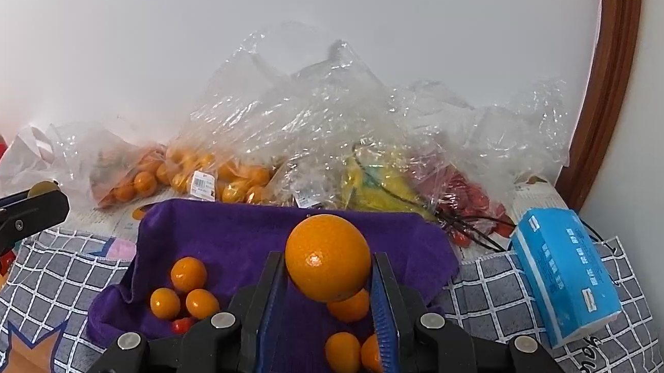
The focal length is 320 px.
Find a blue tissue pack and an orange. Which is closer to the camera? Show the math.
Blue tissue pack: at (573, 288), depth: about 22.8 cm
Orange: at (326, 249), depth: about 10.6 cm
Compare the depths: 10.6 < 22.8
Answer: orange
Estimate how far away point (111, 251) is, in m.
0.358
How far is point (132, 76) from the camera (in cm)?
44.3
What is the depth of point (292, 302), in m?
0.310
